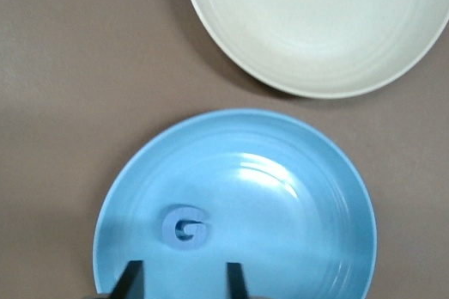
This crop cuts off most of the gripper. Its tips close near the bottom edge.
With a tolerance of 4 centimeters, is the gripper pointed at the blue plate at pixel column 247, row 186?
No.

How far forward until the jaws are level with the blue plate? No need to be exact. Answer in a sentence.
Along the gripper's pointing direction, the blue plate lies ahead of the fingertips by 8 centimeters.

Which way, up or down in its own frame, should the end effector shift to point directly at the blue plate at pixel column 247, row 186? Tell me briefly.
It's up in the gripper's frame.

